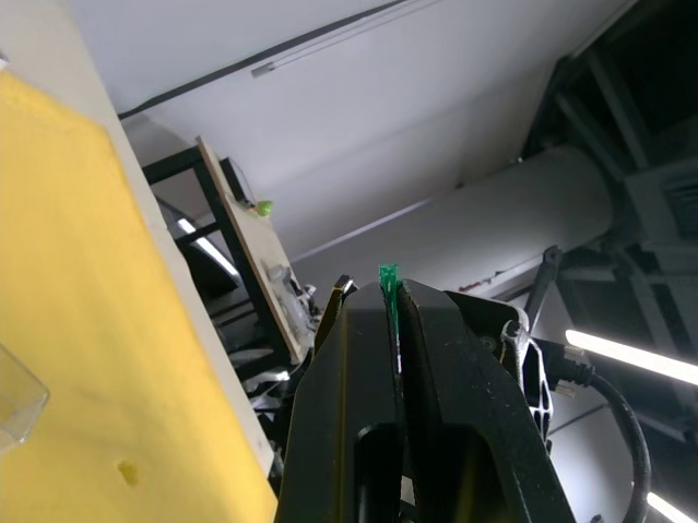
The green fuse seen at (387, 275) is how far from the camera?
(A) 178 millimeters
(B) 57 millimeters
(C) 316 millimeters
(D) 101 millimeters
D

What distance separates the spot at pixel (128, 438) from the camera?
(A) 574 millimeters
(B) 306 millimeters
B

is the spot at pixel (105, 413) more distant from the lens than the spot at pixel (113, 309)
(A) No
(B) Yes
A

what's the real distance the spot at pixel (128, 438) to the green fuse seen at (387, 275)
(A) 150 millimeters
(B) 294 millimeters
B

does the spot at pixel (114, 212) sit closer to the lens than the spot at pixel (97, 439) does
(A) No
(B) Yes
A

